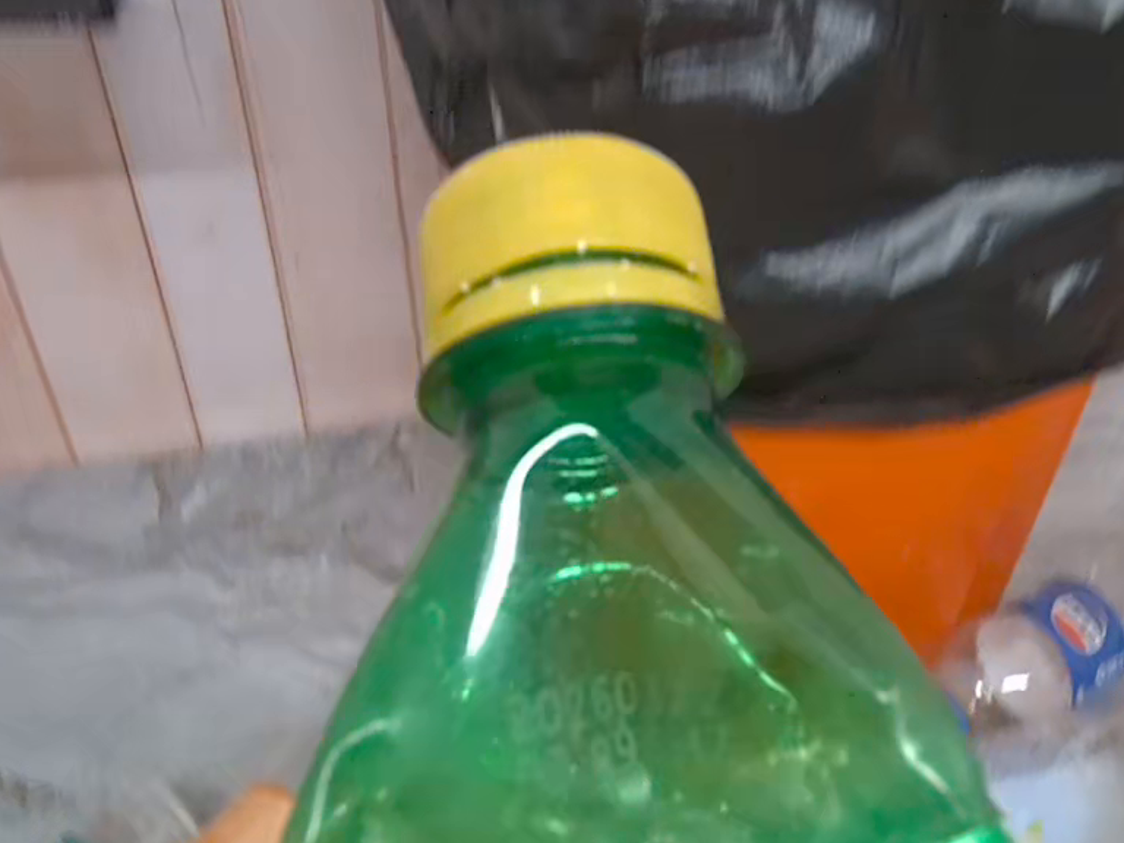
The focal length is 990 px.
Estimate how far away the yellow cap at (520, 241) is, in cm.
9.8
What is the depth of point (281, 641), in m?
0.494
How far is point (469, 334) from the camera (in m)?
0.091
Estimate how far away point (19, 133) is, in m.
0.510
